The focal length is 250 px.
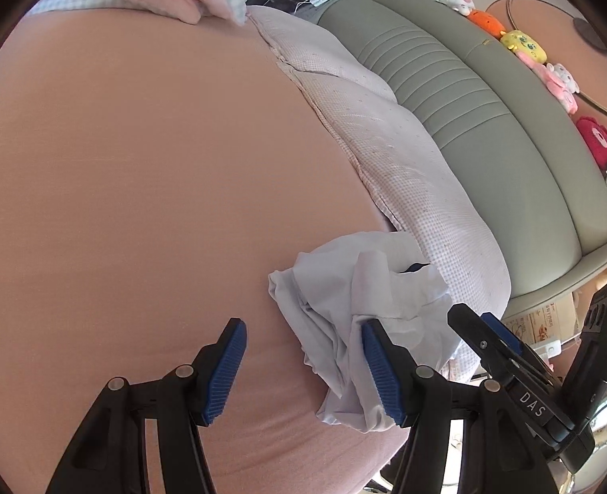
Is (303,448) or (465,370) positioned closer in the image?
(303,448)

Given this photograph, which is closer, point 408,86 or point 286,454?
point 286,454

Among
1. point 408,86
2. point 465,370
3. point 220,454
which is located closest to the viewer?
point 220,454

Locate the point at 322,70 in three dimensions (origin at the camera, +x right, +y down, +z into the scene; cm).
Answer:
(4.7, -44.2, 50.0)

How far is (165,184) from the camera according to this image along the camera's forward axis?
0.189 meters

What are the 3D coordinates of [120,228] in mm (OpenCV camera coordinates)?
(-138, -15, 149)

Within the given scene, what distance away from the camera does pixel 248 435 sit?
13.4 cm

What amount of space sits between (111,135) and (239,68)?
0.982 feet

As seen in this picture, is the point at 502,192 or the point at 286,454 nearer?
the point at 286,454

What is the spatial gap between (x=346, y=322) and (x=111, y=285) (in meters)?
0.158

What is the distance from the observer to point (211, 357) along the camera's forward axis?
0.270 ft

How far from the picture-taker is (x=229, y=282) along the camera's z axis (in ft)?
0.615

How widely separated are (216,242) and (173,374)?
137mm

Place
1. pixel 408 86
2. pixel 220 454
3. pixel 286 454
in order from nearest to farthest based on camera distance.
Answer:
pixel 220 454 < pixel 286 454 < pixel 408 86

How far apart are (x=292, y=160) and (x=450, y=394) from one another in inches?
12.10

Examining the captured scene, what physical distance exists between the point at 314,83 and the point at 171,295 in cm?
50.3

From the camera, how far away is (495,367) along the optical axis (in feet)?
0.329

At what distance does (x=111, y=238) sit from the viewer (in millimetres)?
142

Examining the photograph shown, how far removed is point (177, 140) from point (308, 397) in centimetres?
27.3

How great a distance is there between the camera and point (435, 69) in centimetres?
55.3

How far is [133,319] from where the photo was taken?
13.1cm

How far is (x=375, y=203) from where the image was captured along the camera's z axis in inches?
15.17

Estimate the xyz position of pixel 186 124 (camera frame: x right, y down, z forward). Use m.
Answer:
(-0.132, -0.140, 0.232)
